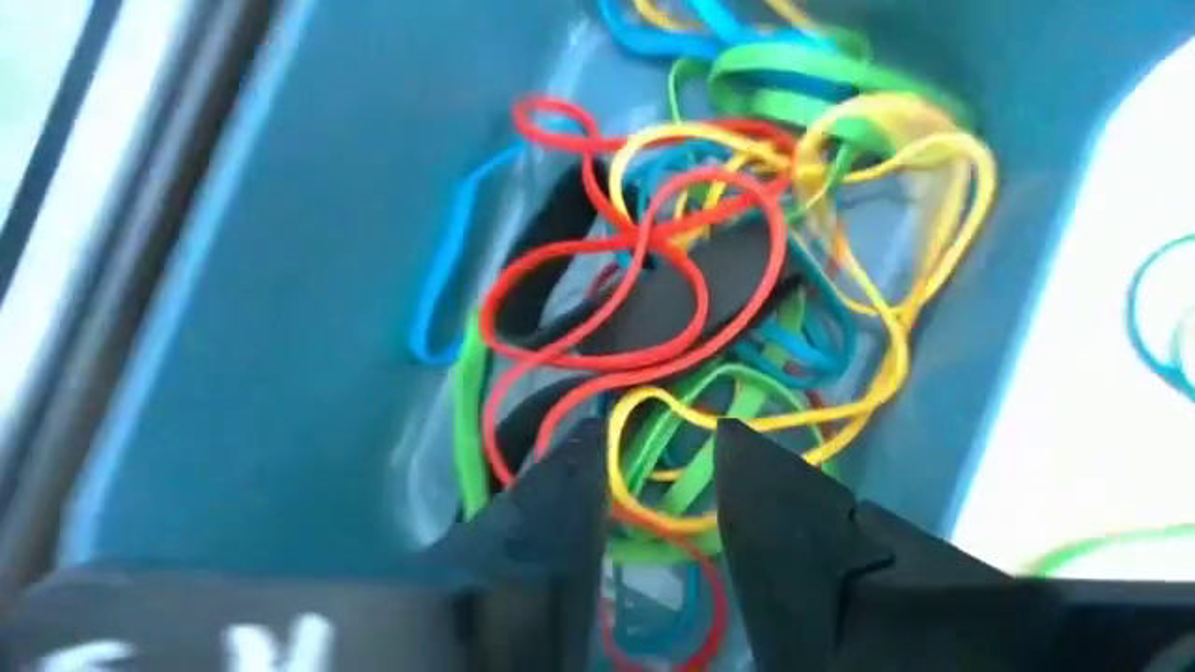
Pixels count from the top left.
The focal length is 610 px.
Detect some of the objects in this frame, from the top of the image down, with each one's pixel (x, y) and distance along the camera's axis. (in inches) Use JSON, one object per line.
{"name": "blue rubber band", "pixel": [637, 40], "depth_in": 6.8}
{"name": "green rubber band", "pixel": [731, 96], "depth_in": 6.4}
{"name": "black plastic part", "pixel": [566, 213], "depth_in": 6.3}
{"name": "yellow rubber band", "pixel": [956, 224], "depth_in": 6.0}
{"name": "blue rubber band", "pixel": [445, 260], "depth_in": 6.4}
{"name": "black plastic part", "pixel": [732, 264], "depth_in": 5.6}
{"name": "blue rubber band", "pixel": [820, 346], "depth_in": 5.9}
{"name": "green rubber band", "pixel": [469, 372], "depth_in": 6.1}
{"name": "green rubber band", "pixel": [755, 389], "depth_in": 5.8}
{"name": "blue plastic bin", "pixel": [269, 413], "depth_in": 5.0}
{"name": "black plastic part", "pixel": [516, 432], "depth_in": 5.8}
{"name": "green rubber band", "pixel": [1057, 560], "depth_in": 5.7}
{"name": "blue rubber band", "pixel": [673, 641], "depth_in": 6.0}

